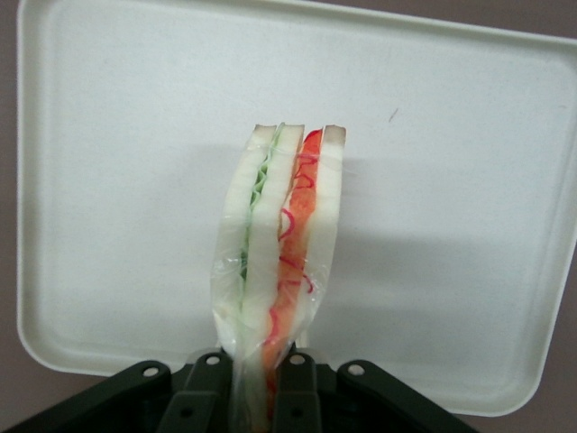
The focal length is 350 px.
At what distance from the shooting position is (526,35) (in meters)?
0.227

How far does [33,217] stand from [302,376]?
23.4cm

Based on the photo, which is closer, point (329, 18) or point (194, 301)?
point (329, 18)

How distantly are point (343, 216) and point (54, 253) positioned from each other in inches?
8.18

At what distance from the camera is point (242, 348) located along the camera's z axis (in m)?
0.117

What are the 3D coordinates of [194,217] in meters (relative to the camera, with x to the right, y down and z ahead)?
(-0.068, -0.002, 0.245)

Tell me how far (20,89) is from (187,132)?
113mm

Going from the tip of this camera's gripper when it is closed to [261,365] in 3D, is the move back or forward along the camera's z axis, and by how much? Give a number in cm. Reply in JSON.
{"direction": "back", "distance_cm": 4.9}

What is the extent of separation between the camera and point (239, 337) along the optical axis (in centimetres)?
11.9

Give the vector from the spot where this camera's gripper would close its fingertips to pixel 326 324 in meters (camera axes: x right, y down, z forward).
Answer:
(0.039, 0.024, 0.095)

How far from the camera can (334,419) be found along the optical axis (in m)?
0.107

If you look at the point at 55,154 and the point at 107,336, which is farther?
the point at 107,336

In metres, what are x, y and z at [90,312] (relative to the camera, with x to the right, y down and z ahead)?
(-0.147, 0.067, 0.256)

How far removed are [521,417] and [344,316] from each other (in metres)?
0.164

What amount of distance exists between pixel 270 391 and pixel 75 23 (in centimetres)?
25.1

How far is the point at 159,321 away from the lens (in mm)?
257

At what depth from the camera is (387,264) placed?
0.825 feet

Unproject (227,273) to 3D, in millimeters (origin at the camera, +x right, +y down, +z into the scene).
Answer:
(-23, 19, 126)

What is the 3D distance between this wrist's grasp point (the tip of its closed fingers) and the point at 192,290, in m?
0.108

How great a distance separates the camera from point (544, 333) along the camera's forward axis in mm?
260

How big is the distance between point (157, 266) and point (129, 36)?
155 millimetres

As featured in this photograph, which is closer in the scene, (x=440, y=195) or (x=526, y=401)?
(x=440, y=195)

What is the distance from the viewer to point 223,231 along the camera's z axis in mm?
133

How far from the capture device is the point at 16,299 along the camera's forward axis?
25.6 cm

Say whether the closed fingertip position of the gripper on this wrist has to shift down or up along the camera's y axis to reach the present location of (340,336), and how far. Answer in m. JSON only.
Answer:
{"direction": "down", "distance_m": 0.034}
